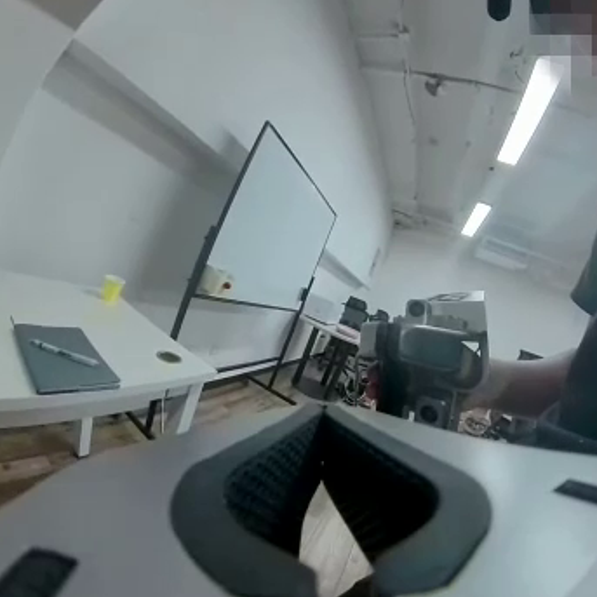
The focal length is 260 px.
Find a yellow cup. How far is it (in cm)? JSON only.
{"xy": [114, 286], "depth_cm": 71.8}
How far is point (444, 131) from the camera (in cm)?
257.0
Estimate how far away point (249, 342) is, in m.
2.16
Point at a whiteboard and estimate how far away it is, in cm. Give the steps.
Position in the image: (275, 223)
Edge pixels: (242, 302), (300, 168)
Size in pixels = √((300 − 242)² + (302 − 168)²) = 146 px
True size ≈ 84.9 cm
Depth = focal length × true size / size in pixels = 260 × 84.9 / 146 = 151.2 cm
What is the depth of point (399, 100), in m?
2.25
